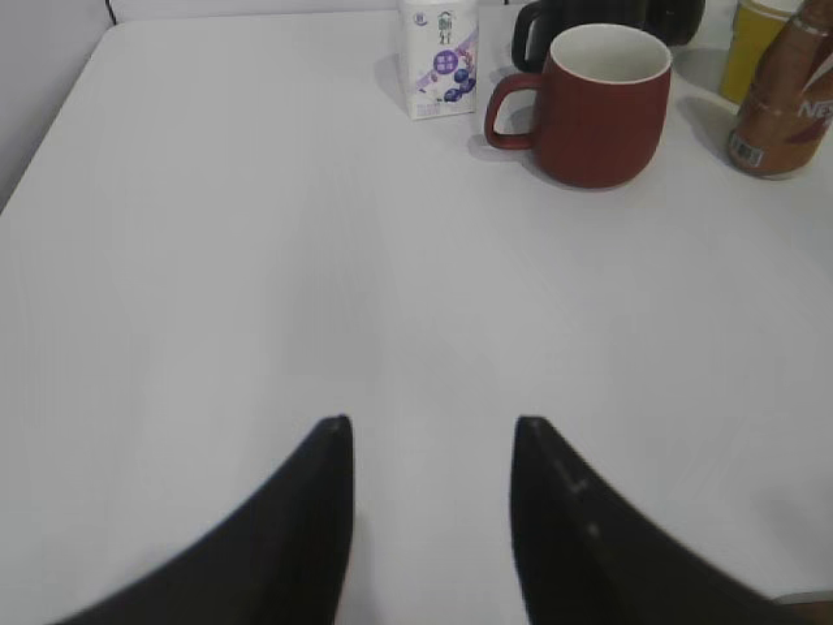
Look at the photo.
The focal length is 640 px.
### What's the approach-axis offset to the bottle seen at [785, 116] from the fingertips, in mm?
336 millimeters.

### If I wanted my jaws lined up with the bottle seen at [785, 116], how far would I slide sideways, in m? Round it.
0.24 meters to the right.

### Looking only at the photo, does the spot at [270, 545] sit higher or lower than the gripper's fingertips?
Lower.

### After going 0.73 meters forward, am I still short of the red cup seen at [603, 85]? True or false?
False.

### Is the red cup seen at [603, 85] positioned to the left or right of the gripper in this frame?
Right.

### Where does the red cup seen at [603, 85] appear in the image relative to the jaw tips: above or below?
Above.

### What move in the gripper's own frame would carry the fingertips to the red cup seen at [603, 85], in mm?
108 millimeters to the right / 52 millimeters up / 310 millimeters forward.

